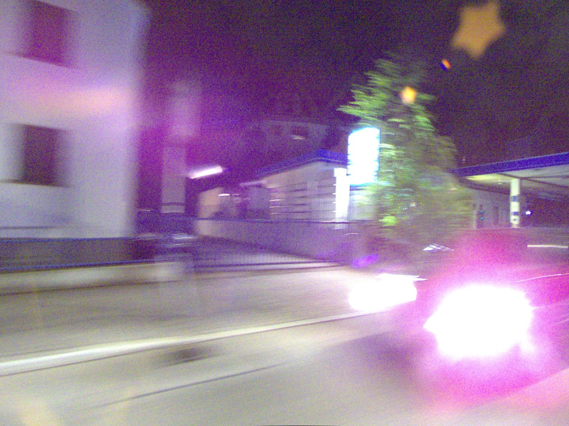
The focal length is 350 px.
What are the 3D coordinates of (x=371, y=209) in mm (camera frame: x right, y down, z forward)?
(2814, -107, 11192)

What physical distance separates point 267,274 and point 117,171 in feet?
16.8

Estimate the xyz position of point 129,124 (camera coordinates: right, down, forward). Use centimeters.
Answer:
(-437, -240, 1012)

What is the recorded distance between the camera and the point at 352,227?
1103 centimetres

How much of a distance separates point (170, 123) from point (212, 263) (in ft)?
11.7

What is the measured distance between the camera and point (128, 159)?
33.1 feet

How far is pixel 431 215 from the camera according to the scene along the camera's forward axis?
1094cm

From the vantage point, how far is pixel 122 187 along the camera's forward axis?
1002cm

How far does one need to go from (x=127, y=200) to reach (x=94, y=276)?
3.22 meters

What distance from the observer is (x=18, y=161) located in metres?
9.19

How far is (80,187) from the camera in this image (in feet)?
31.4

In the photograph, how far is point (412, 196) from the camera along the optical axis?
1006 cm

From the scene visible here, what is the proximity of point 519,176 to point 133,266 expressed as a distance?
1276 inches

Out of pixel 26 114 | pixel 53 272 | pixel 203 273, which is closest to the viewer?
pixel 53 272

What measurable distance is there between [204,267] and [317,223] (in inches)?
207

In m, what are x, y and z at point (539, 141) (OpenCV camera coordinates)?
(32.03, -8.66, 42.65)

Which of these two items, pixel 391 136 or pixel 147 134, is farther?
pixel 147 134

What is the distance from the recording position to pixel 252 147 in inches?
1235

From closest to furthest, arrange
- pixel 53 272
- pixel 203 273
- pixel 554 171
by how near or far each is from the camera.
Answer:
1. pixel 53 272
2. pixel 203 273
3. pixel 554 171

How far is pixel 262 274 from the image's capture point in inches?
335

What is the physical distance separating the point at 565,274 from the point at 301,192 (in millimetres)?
12388

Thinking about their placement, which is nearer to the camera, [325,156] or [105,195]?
[105,195]
